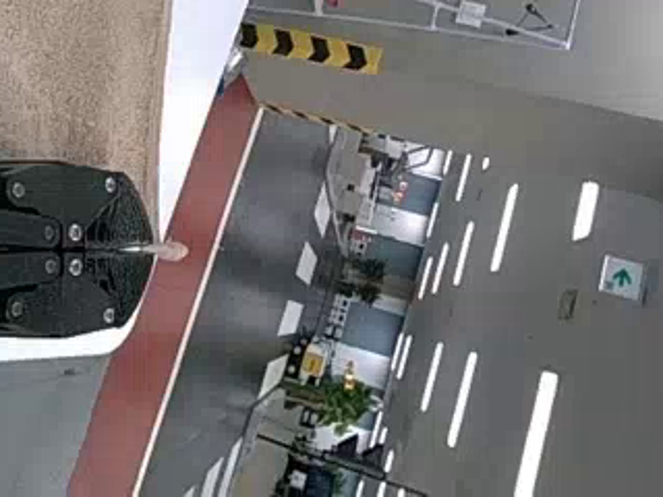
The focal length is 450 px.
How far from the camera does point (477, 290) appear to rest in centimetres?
700.3

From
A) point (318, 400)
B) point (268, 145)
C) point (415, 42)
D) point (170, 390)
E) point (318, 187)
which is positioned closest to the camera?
point (415, 42)

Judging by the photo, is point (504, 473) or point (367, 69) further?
point (504, 473)

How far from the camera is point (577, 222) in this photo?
4.112 meters

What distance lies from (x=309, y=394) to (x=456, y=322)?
9.888ft

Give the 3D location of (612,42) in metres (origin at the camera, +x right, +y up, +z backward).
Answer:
(1.279, 0.943, -2.114)

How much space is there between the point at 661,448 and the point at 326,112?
2.588 m

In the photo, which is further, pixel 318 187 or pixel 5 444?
pixel 318 187

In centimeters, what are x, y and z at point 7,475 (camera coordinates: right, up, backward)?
(-115.3, -80.8, -152.2)

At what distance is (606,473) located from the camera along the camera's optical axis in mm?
2761

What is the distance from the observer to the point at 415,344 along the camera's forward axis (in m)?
11.697

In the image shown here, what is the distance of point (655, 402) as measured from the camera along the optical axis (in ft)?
8.298

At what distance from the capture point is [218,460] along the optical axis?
5050 millimetres

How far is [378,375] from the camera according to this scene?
51.756ft

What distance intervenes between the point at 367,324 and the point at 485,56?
14.362 m

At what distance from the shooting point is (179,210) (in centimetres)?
233.6

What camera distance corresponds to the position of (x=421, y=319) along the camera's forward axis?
466.83 inches

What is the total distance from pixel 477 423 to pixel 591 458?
242.0 centimetres

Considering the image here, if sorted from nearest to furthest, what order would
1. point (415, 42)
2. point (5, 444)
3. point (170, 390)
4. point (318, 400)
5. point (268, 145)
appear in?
point (5, 444) < point (415, 42) < point (170, 390) < point (268, 145) < point (318, 400)

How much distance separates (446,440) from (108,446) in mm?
5224

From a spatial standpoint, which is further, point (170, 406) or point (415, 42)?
point (170, 406)

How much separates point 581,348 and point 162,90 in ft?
12.442

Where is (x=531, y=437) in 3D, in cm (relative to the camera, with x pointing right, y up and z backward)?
(163.5, -155.8, -377.6)
